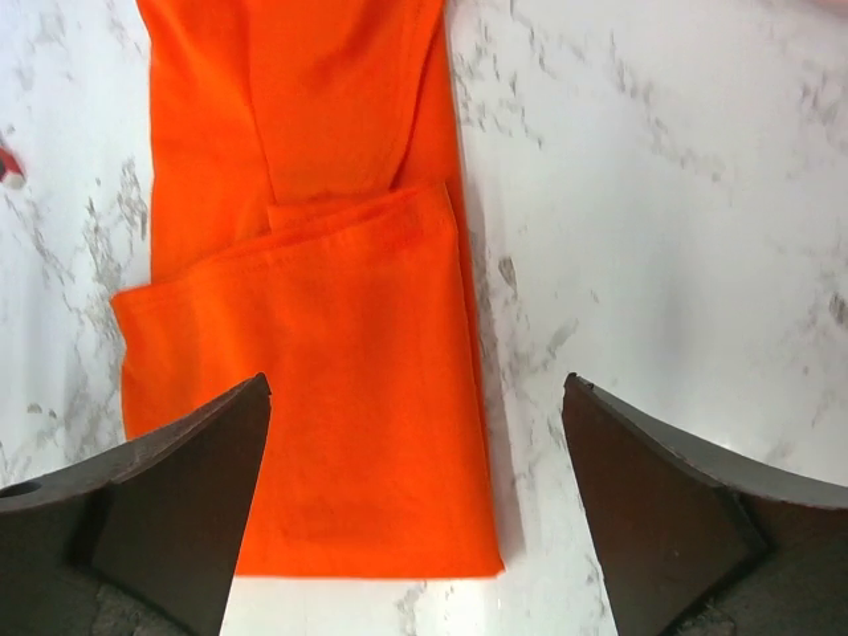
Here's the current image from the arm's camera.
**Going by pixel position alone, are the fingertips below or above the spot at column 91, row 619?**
Above.

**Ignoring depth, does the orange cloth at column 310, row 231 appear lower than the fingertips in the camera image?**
No.

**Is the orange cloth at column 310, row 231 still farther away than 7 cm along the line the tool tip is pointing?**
Yes.

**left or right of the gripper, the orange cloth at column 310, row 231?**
Left.

